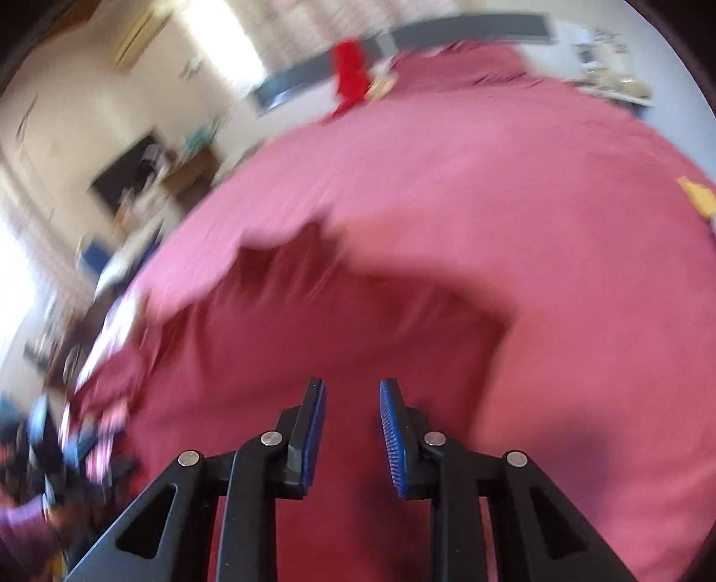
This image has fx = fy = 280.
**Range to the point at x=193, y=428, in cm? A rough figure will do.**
Approximately 21 cm

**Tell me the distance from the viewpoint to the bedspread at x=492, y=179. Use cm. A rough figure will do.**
Approximately 26 cm

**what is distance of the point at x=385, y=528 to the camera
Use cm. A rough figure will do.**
Approximately 11 cm

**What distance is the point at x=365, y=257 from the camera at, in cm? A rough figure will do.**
Approximately 26 cm

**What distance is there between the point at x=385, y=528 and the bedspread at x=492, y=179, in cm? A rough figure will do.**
Approximately 33 cm

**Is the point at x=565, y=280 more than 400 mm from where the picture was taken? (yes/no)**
No

